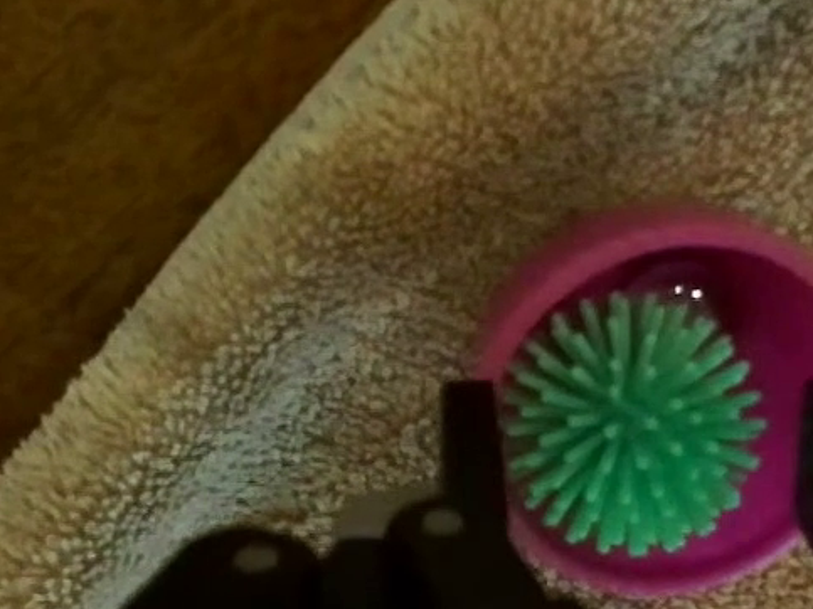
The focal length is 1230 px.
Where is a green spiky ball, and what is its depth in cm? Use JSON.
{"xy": [632, 426], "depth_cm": 17.4}
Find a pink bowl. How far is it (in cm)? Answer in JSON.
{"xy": [690, 249], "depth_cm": 17.5}
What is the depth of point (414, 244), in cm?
19.2
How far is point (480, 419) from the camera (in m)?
0.15
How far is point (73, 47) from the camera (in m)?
0.18
